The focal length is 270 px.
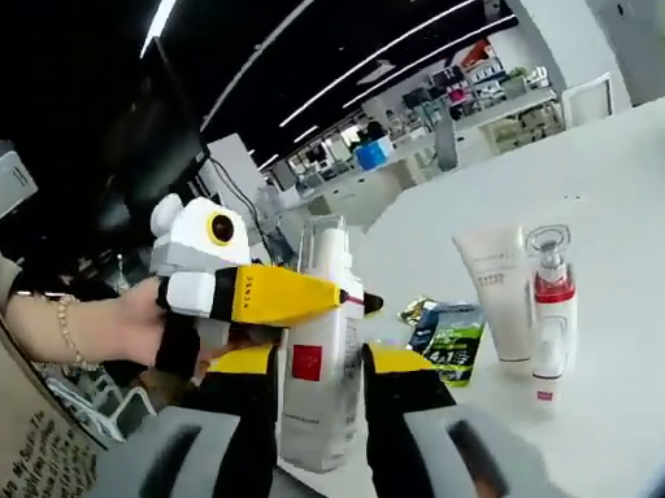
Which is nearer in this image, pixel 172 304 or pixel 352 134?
pixel 172 304

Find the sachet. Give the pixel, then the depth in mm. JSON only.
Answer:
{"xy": [450, 336], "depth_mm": 348}

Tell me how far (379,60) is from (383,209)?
369.0 cm

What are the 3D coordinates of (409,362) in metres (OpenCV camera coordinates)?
(0.028, 0.041, 0.090)

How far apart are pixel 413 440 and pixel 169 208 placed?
0.731ft

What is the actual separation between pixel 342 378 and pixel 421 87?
562.0 centimetres

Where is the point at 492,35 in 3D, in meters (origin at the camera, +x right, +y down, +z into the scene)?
(3.288, -4.118, 3.463)

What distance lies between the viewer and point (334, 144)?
5438mm

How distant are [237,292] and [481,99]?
5290mm

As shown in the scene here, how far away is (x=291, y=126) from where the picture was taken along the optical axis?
5.23 meters

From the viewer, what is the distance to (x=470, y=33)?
146.45 inches

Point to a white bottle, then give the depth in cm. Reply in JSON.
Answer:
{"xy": [318, 350], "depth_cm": 10.6}

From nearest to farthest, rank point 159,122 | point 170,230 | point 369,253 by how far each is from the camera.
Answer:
point 170,230 → point 159,122 → point 369,253

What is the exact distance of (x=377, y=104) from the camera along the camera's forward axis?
16.621ft

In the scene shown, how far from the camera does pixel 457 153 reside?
69.93 inches

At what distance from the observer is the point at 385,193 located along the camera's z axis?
272.8 cm

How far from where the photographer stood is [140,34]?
1197 mm

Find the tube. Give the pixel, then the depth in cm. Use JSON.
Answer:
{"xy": [498, 292], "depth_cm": 19.9}

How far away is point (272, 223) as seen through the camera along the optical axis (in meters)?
4.16

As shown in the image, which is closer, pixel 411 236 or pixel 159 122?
pixel 159 122
